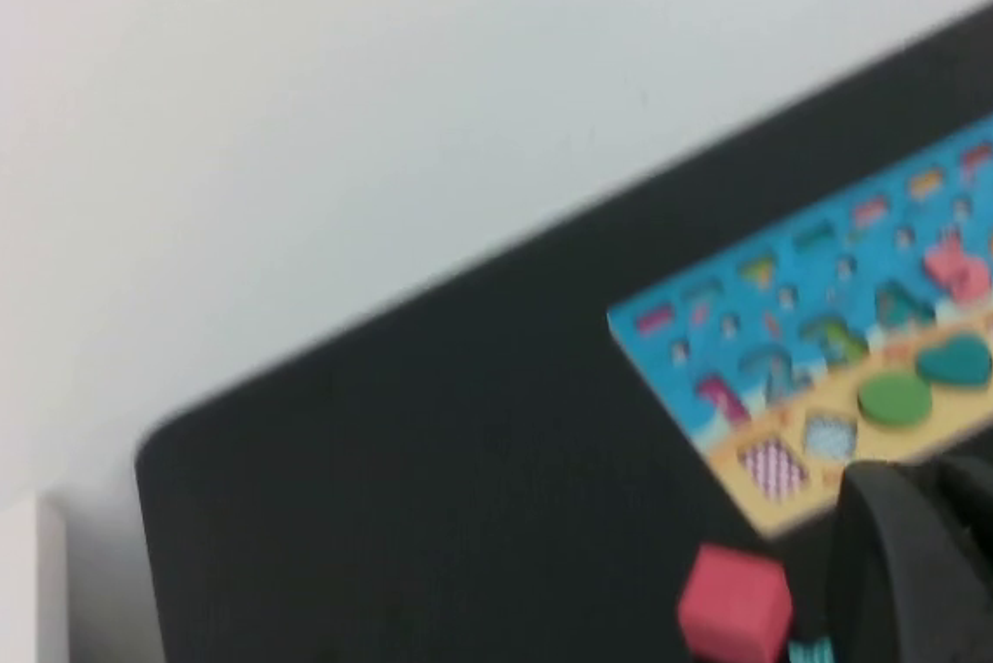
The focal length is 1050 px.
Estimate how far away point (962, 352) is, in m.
0.531
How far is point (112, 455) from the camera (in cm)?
64.4
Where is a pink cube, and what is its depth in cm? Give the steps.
Location: (734, 606)
Edges: (682, 593), (788, 628)
Span in the image = √((788 − 682)² + (628 − 593)²) = 112 px
Real span ≈ 4.5 cm
Distance = focal length × real span / span in the image = 1050 × 4.5 / 112 = 42.2 cm
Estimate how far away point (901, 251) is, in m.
0.593
